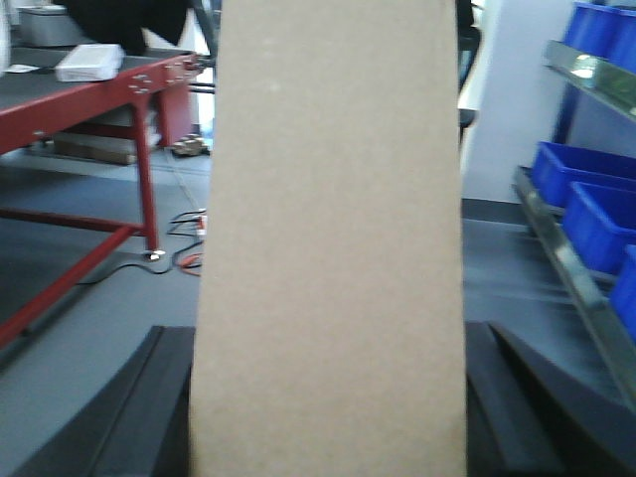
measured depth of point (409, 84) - 89 mm
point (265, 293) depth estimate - 81 mm
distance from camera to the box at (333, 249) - 83 mm
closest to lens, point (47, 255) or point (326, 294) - Point (326, 294)
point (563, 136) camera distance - 2058 mm
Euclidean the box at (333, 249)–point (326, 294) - 8 mm
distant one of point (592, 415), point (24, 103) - Point (24, 103)
